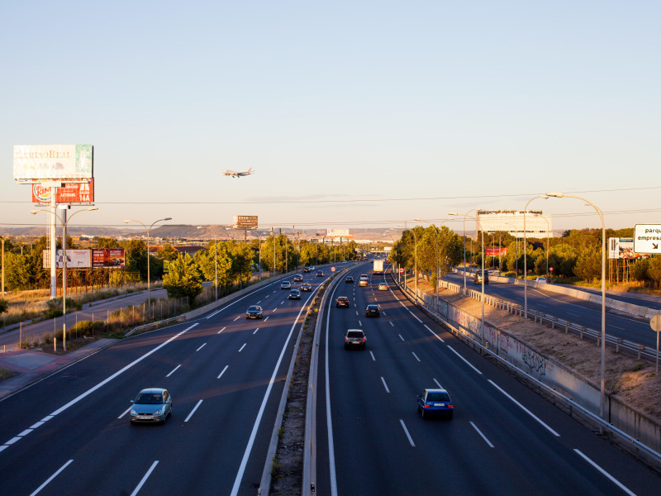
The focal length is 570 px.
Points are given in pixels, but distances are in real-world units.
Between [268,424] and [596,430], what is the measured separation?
12956mm

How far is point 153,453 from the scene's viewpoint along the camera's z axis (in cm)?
1869

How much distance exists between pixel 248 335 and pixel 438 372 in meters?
18.6

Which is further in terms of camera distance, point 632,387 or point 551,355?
point 551,355

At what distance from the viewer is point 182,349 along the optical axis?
1578 inches

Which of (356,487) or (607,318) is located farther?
(607,318)

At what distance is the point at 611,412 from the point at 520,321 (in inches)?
928

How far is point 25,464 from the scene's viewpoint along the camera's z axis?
1750cm

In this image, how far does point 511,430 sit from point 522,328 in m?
23.6

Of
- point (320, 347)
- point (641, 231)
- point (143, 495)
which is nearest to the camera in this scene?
point (143, 495)

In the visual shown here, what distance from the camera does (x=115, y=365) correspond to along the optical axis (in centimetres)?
3459

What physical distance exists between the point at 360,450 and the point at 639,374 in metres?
15.3

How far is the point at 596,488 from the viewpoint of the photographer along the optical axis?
1611cm

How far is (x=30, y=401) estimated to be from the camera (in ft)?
85.6

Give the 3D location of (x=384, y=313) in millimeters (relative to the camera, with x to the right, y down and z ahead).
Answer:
(6092, 7394, 63656)

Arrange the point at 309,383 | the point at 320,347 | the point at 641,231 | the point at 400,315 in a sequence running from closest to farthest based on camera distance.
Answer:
the point at 309,383 → the point at 641,231 → the point at 320,347 → the point at 400,315

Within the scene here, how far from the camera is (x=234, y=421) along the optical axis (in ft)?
74.4

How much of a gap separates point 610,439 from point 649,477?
382cm

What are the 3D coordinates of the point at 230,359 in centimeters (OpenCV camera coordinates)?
(-644, 719, 3659)

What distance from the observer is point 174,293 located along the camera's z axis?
203 ft

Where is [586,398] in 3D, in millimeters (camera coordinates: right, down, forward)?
(11772, 6903, 26031)

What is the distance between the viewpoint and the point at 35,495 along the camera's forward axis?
1496 centimetres

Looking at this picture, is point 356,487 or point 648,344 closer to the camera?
point 356,487
